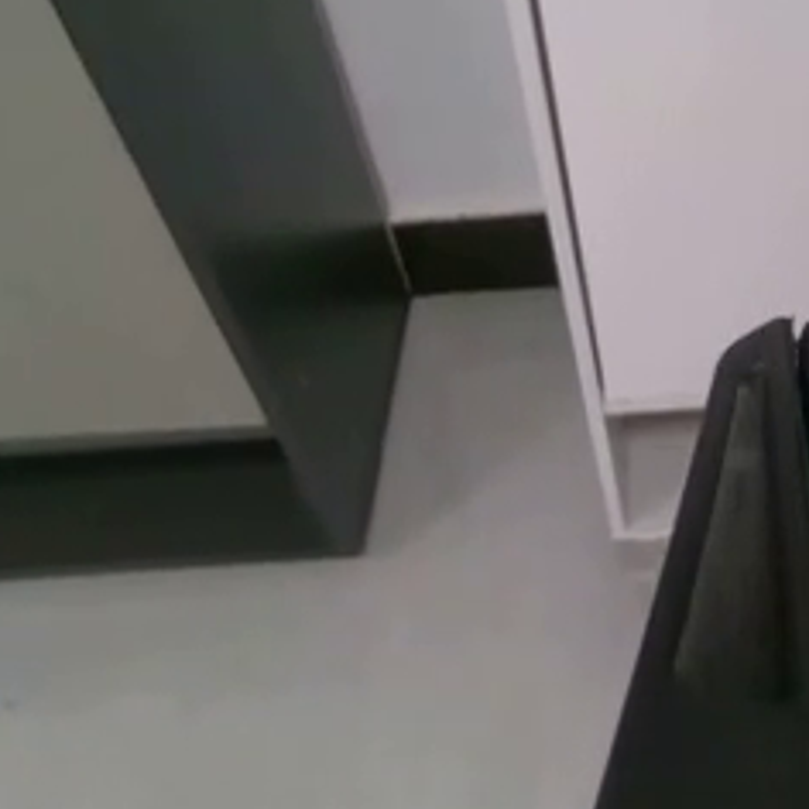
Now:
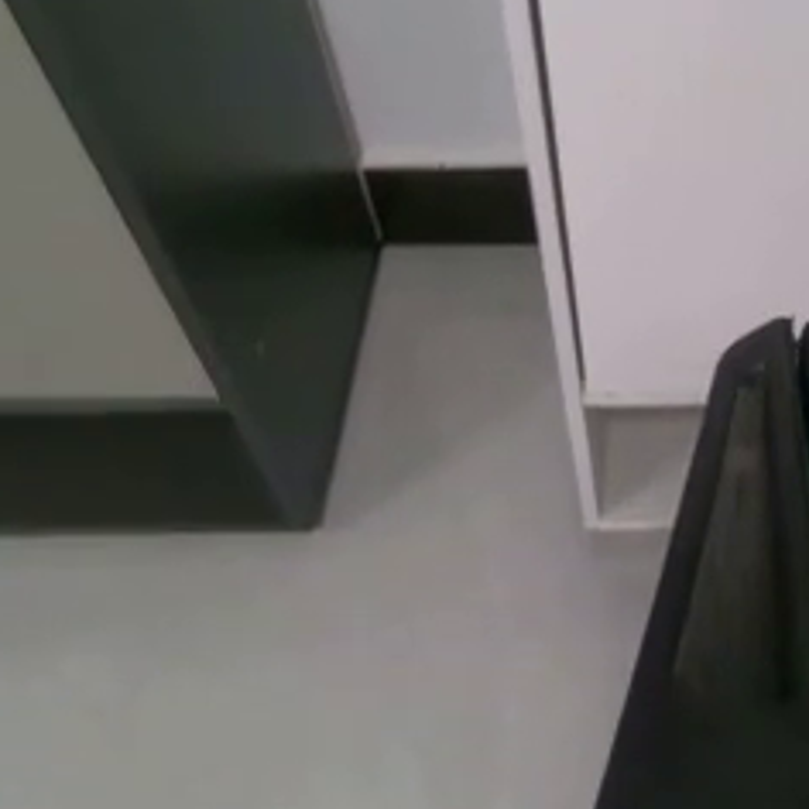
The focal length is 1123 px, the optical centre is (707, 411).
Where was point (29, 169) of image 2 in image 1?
[96, 214]
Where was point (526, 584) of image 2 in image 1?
[559, 594]
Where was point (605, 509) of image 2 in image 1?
[630, 519]
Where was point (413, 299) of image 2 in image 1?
[442, 344]
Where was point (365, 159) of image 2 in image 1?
[392, 215]
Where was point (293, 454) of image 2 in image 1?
[336, 482]
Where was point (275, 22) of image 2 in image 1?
[307, 87]
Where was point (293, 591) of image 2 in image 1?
[340, 612]
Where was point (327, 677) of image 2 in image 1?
[375, 689]
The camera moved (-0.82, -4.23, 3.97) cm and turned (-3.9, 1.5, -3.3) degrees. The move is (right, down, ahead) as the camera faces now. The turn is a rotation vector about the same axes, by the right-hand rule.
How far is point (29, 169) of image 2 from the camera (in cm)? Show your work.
Same point in image 1: (96, 214)
Lens distortion: too large to triangulate
Depth ≈ 45.6 cm
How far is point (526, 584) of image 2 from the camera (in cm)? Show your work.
Same point in image 1: (559, 594)
Lens distortion: small
Without the rotation = (559, 594) rotated by (3.9, -1.5, 3.3) degrees = (522, 507)
Disparity in y = 507 - 584 = -77 px
Pixels from centre = 507 - 411 = 96 px
Depth = (focal length · move down - pixels from centre · move ahead) / disparity = (1123 · (-4.23) - 96 · 3.97) / (-77) = (-4750.29 - 381.12) / (-77) = -5131.41 / (-77) = 66.6 cm
